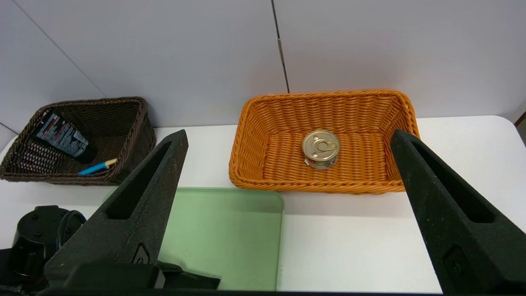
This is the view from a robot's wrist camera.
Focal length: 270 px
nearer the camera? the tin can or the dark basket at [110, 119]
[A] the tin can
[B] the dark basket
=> [A] the tin can
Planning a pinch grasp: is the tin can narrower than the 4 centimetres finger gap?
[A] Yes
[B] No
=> [B] No
